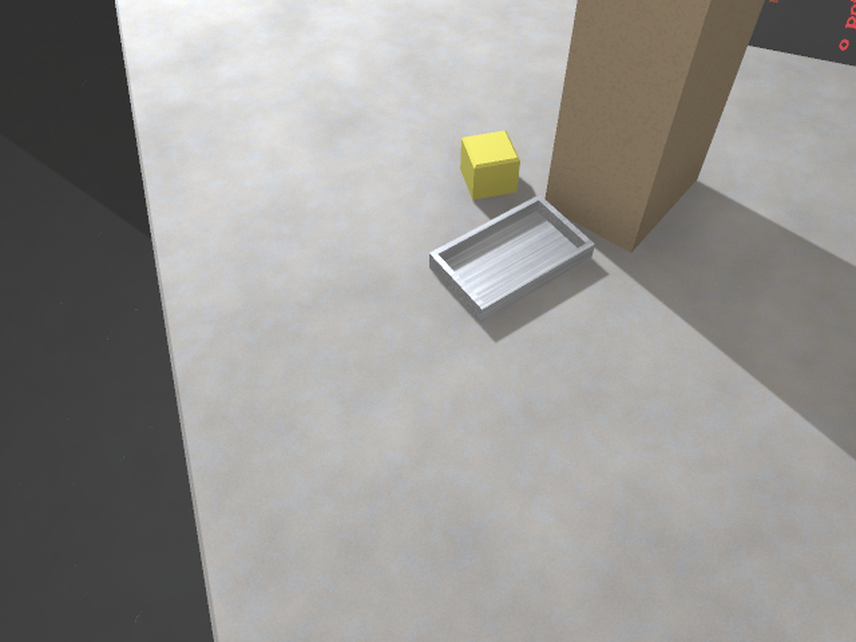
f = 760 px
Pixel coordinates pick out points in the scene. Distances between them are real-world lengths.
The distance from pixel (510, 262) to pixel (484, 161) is 56 millimeters.
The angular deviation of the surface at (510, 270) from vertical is 90 deg.
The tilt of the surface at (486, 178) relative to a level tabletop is 90 deg.
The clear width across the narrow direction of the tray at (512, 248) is 37 millimeters.
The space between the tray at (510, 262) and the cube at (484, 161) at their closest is 16 millimeters.
